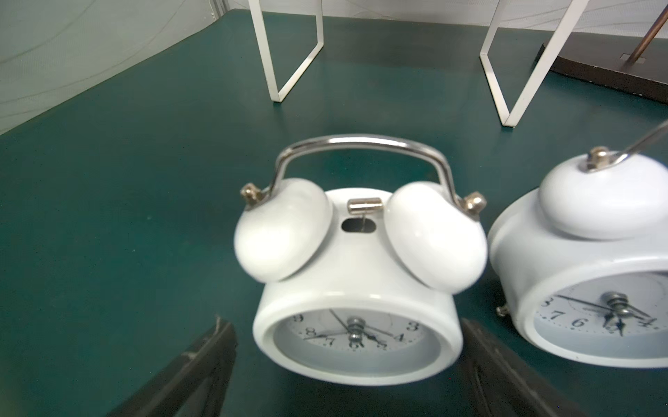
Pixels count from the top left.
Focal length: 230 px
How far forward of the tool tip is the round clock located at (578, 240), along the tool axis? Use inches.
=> 0.5 in.
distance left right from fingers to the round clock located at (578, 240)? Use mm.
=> Right: 91 mm.
